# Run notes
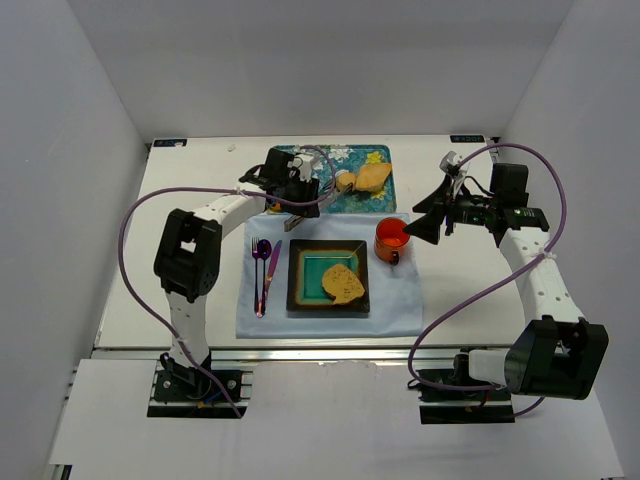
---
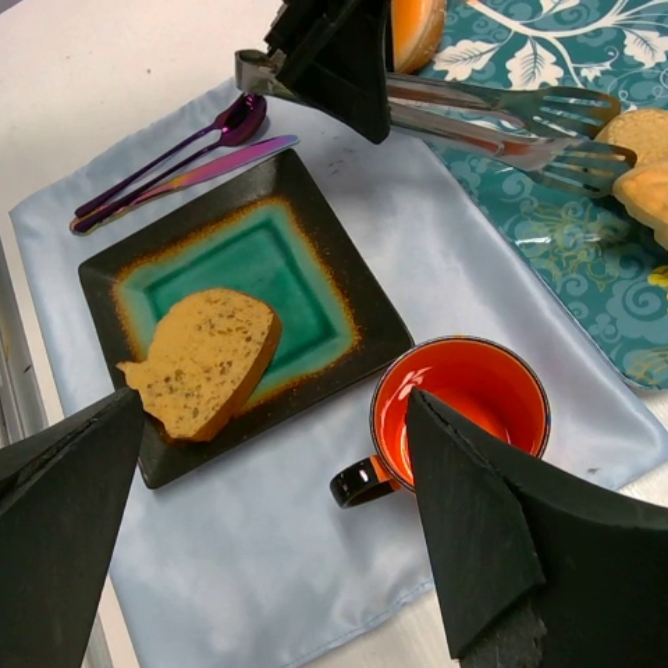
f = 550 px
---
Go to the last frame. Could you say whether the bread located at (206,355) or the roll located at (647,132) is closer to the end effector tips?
bread
